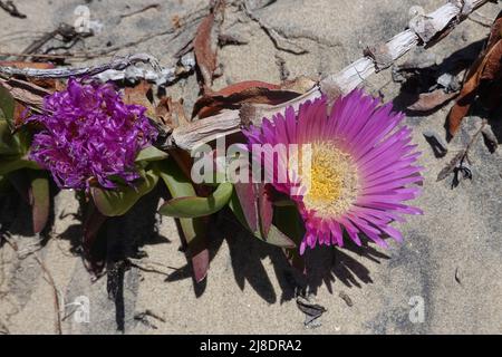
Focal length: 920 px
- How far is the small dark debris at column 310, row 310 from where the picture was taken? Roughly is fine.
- 436 millimeters
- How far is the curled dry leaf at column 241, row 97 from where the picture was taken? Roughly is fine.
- 412 millimeters
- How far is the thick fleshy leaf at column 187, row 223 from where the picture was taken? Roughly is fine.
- 420 millimeters
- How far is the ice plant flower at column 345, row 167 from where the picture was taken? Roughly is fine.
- 420 millimeters
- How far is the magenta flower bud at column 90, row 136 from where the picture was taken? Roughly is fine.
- 391 millimeters
